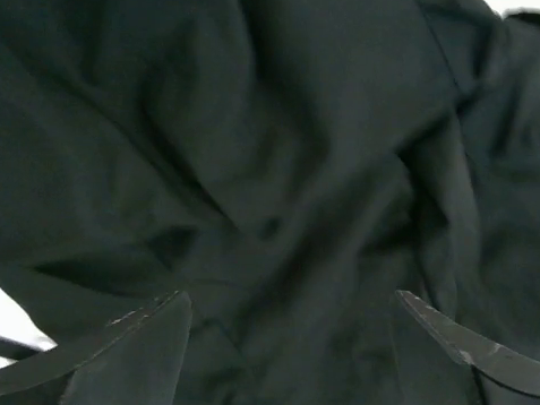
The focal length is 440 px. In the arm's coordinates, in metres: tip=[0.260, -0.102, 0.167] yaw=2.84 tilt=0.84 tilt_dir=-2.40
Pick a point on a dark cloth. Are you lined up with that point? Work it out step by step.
Dark cloth: pixel (285, 148)
Spot straight below the gripper: (190, 241)
Offset right in the picture ≈ 0.054 m
Offset up in the picture ≈ 0.055 m
Picture right, in the arm's axes = (cos(yaw), sin(yaw)) = (cos(2.84), sin(2.84)) = (-0.955, 0.297)
Picture up, in the arm's axes = (-sin(yaw), cos(yaw)) = (-0.297, -0.955)
Move = offset right * picture right + offset up * picture up = 0.054 * (-0.955, 0.297) + 0.055 * (-0.297, -0.955) = (-0.068, -0.036) m
Goal = tip + move = (0.260, -0.102) + (-0.068, -0.036) = (0.192, -0.138) m
Distance to move = sqrt((-0.068)^2 + (-0.036)^2) = 0.077 m
Lined up (within 0.02 m)? 0.077 >= 0.02, so no
